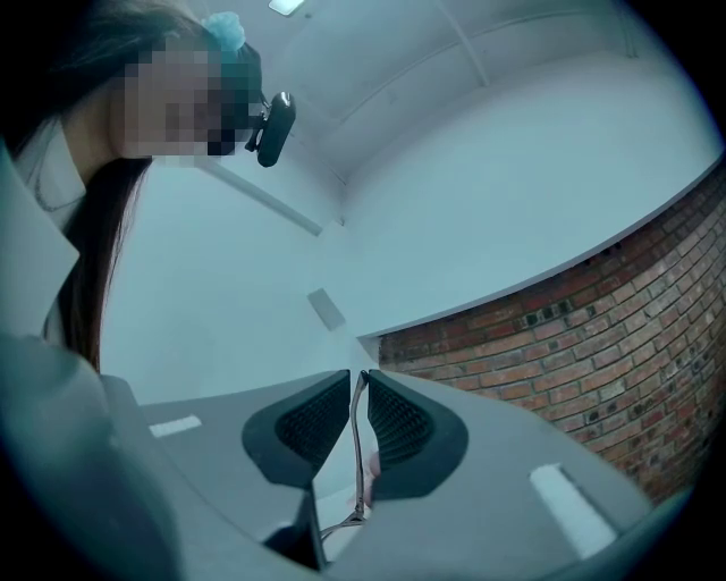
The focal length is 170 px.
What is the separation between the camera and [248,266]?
71.0 centimetres

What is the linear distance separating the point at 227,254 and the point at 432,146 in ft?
4.78

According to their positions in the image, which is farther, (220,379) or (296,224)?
(296,224)

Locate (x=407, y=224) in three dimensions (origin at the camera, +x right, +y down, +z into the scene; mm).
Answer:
(241, -345, 881)

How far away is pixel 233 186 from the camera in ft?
2.46

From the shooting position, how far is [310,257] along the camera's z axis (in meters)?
1.03

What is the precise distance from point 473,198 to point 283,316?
1.05 meters

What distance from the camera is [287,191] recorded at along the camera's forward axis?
98.5 centimetres

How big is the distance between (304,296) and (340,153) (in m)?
1.62

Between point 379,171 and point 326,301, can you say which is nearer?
point 326,301

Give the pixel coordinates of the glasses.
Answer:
(357,449)

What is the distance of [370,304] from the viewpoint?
2.825ft

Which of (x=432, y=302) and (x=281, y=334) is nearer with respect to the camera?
(x=432, y=302)

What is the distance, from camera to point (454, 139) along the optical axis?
2.853 feet

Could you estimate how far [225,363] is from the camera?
0.50 metres

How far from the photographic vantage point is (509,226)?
515 mm

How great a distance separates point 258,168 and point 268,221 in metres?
0.39

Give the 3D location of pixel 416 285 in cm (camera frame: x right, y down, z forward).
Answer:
(23.2, -1.0, 72.1)
